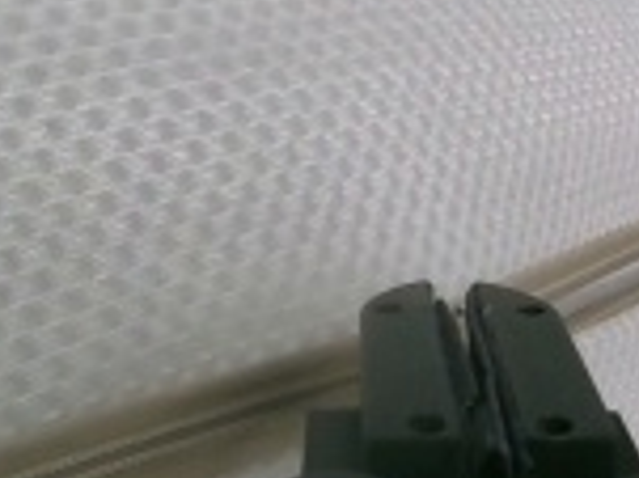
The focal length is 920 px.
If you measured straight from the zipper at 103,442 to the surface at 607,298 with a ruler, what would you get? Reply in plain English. About 126 mm.
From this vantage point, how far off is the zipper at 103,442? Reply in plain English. Roughly 134 mm.
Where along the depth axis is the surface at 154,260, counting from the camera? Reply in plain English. I'd say 143 mm.
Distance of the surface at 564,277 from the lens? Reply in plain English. Maybe 204 mm.
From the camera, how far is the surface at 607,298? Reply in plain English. About 211 mm.
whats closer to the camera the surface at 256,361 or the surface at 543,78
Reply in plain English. The surface at 256,361.
